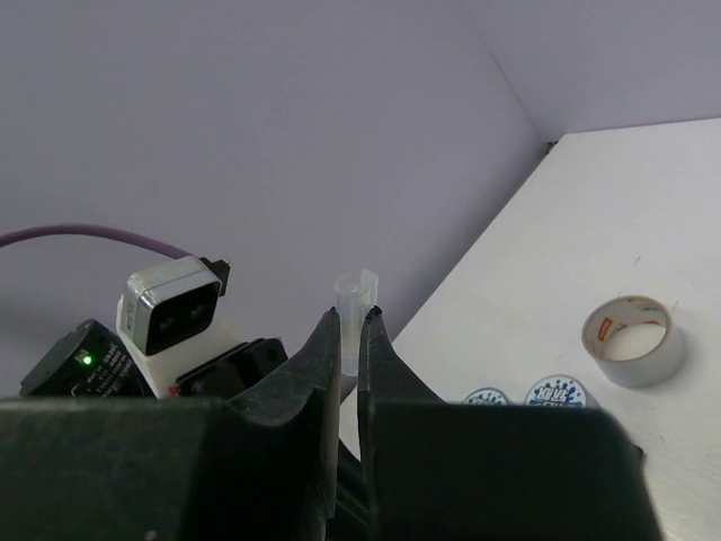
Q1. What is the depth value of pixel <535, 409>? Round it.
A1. 3 centimetres

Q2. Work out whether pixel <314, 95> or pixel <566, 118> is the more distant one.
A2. pixel <566, 118>

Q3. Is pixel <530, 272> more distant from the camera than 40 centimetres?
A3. yes

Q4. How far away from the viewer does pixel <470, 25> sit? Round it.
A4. 79 centimetres

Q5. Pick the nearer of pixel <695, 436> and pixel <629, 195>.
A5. pixel <695, 436>

